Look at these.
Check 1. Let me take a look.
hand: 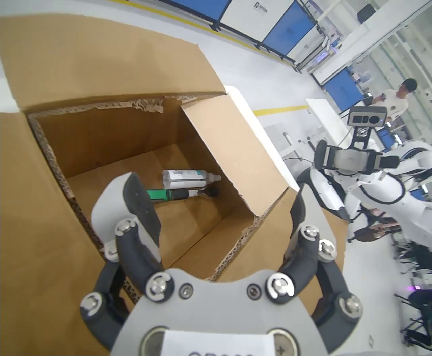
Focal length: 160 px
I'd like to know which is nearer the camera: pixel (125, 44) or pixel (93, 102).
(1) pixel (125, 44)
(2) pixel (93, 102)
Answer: 2
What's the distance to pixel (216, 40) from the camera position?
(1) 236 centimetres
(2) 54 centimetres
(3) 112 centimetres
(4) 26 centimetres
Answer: 1
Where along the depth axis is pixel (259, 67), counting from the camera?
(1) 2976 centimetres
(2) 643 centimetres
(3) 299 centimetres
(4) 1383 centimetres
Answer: 3
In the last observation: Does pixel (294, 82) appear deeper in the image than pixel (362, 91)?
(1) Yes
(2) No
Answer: 2
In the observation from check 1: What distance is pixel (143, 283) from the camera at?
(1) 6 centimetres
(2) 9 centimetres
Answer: 1
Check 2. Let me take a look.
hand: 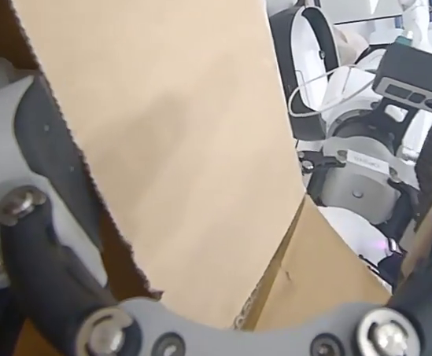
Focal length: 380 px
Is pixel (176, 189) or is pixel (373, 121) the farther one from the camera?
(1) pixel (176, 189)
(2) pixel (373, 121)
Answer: 2
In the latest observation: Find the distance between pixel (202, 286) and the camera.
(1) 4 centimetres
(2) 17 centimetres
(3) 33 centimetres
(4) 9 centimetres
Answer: 2
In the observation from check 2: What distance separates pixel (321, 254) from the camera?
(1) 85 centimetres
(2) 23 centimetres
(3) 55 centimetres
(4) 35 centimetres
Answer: 2
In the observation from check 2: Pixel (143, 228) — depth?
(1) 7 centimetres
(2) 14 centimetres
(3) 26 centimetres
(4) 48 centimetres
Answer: 2
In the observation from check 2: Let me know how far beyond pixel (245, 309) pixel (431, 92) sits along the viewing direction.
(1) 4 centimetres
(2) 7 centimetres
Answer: 1
